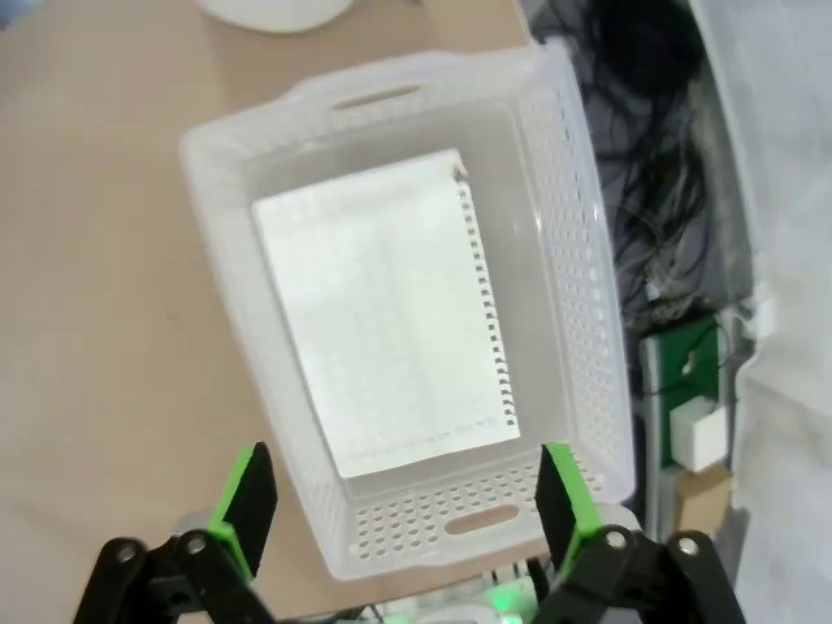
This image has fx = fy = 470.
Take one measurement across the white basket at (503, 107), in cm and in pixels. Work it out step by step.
Actual span ≈ 20.7 cm
Edge pixels: (246, 352), (611, 267)
Apparent span = √((611 − 246)² + (352 − 267)²) = 375 px
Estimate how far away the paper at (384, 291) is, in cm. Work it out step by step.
Actual span ≈ 20.8 cm
Edge pixels: (355, 175), (426, 458)
Apparent span = √((426 − 355)² + (458 − 175)²) = 292 px
Distance = focal length × actual span ÷ apparent span = 470 × 20.8 ÷ 292 = 33.5 cm
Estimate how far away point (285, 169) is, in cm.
28.9
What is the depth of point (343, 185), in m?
0.296
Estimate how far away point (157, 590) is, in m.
0.081
